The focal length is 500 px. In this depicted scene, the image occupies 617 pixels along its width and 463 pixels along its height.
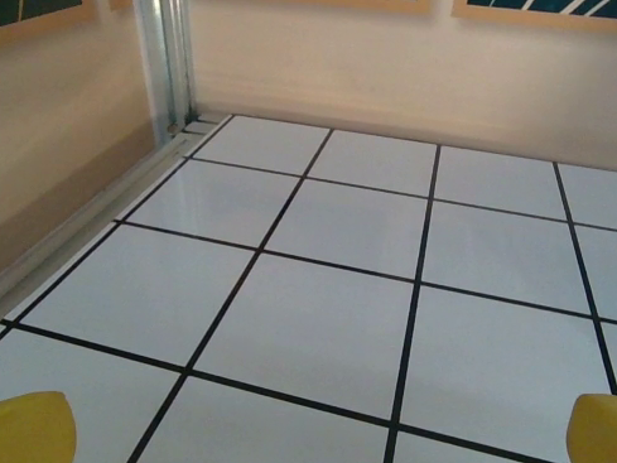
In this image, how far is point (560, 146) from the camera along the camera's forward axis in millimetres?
455

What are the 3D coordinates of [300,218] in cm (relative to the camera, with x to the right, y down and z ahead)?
(-0.5, -0.9, 34.7)

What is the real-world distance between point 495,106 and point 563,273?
0.20 meters

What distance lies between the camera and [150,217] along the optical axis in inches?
13.50

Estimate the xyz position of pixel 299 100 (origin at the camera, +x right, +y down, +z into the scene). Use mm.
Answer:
(-9, -132, 505)

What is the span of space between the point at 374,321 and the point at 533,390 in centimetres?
8.4

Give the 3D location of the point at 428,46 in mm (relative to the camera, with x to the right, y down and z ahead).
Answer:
(107, -166, 446)

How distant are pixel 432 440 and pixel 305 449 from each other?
0.177 feet

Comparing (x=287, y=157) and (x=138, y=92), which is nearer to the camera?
(x=287, y=157)

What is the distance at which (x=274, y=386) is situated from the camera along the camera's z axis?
231 mm

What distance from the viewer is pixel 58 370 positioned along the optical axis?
0.23 metres

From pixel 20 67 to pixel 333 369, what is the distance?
29.7 cm

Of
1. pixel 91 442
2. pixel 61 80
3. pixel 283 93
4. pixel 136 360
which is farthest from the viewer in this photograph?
pixel 283 93

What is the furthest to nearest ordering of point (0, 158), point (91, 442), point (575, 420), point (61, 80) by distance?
point (61, 80), point (0, 158), point (91, 442), point (575, 420)

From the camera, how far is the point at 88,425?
21.1cm

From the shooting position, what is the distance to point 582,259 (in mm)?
320

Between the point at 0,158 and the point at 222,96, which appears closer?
the point at 0,158

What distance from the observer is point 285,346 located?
0.25 meters

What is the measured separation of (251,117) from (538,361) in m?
0.34

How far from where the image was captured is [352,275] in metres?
0.30

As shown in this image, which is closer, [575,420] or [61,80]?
[575,420]

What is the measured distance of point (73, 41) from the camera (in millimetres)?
393
